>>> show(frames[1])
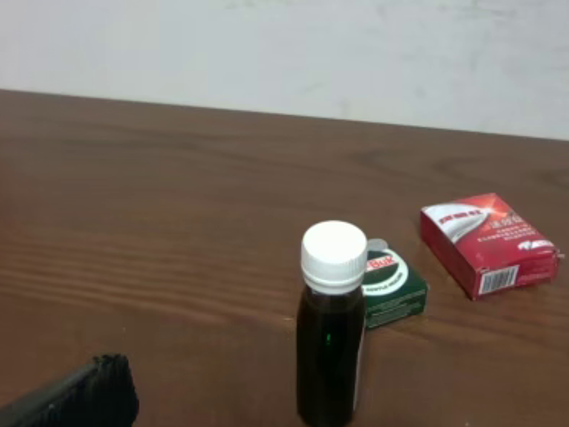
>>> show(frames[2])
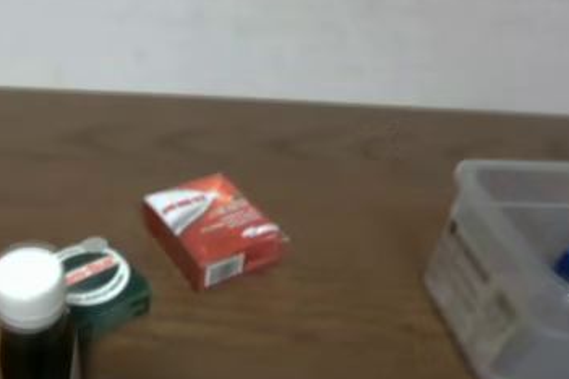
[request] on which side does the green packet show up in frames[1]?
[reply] right
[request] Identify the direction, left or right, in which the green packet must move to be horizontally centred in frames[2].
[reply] right
